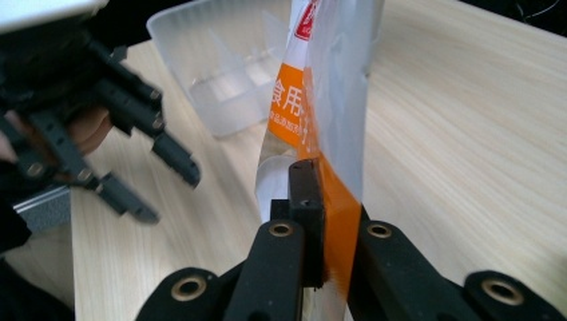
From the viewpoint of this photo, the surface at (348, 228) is 6.4 cm away.
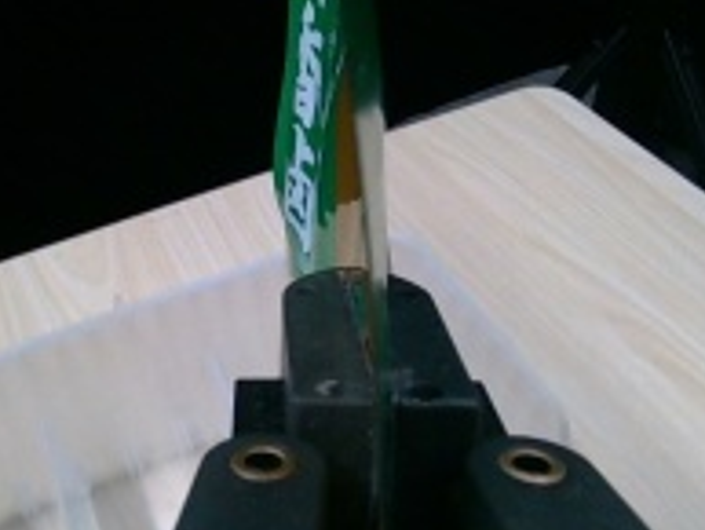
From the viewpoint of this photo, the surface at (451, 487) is 7.6 cm away.
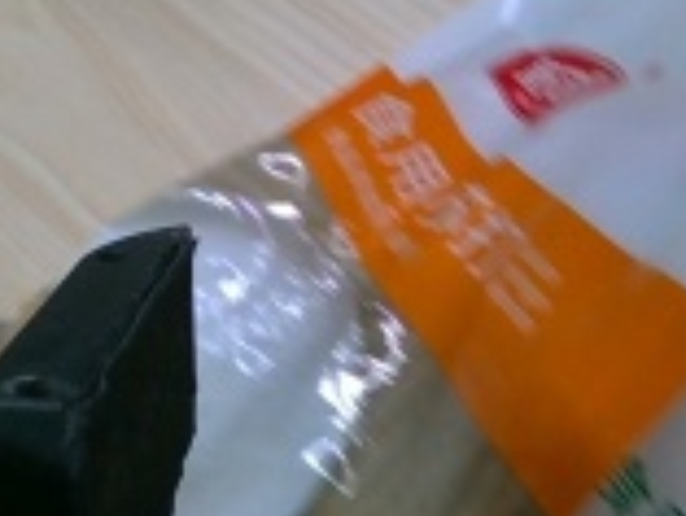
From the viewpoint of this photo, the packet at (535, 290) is 16.3 cm away.
